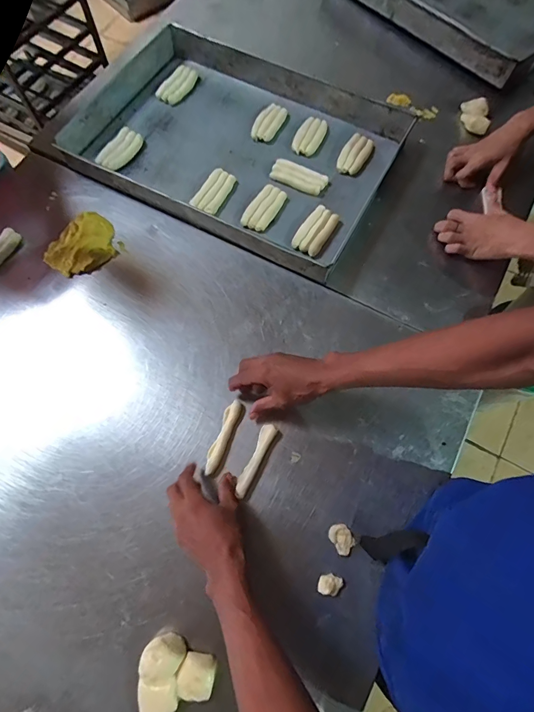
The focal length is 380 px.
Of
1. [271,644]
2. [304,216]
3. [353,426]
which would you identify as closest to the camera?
[271,644]

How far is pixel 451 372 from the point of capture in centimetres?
41.5

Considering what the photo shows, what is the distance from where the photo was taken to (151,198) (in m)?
0.734

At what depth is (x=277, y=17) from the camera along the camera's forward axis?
105.1cm

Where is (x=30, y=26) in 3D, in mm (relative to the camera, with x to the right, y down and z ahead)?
(-1163, -1614, 1880)

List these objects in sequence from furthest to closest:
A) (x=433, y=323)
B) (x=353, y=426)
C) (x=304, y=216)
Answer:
(x=304, y=216) > (x=433, y=323) > (x=353, y=426)

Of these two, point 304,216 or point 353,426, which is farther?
point 304,216

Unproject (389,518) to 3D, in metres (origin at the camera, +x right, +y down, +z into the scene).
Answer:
(0.181, 0.242, 0.553)

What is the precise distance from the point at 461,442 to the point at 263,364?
34.0 cm

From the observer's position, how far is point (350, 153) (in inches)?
31.81

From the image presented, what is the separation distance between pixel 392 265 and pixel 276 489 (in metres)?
0.457

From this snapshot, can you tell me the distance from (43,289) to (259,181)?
1.553ft

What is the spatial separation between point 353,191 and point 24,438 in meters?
0.769

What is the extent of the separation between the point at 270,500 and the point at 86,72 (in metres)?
2.382

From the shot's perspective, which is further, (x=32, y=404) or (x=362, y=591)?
(x=32, y=404)

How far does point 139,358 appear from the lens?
646 millimetres

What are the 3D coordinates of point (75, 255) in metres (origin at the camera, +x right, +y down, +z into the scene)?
(-0.353, -0.184, 0.694)

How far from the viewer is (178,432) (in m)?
0.600

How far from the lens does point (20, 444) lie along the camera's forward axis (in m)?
0.594

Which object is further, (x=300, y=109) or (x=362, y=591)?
(x=300, y=109)

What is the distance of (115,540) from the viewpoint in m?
0.545

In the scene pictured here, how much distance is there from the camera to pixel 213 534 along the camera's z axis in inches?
18.11

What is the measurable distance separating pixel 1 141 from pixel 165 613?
247.6 cm
